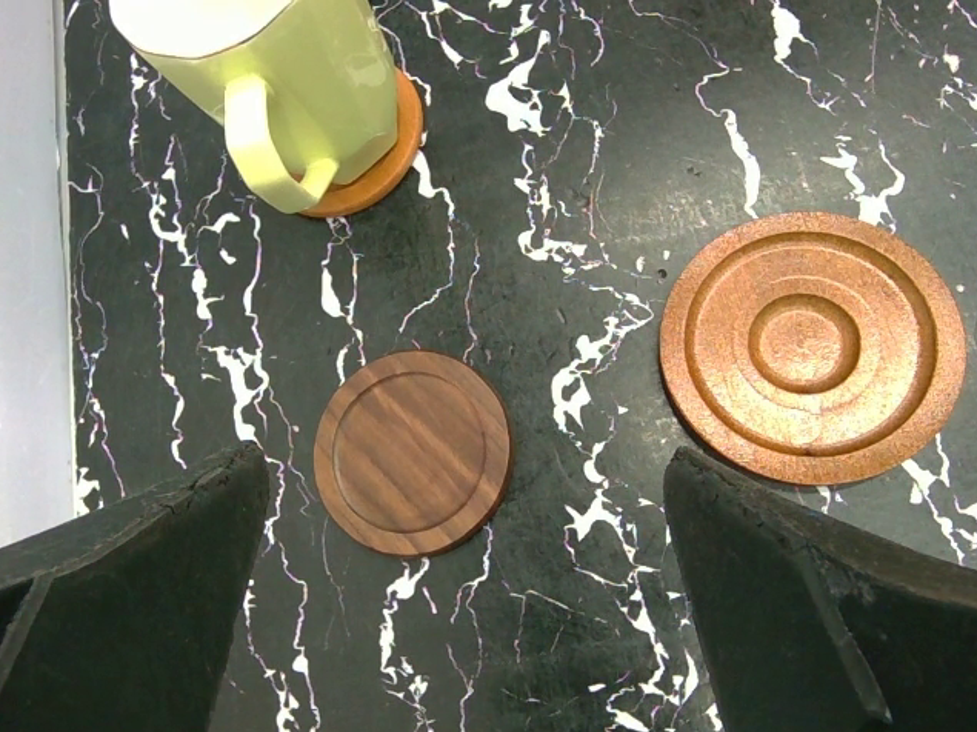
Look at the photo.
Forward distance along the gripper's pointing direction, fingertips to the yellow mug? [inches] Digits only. 5.8
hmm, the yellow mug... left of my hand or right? left
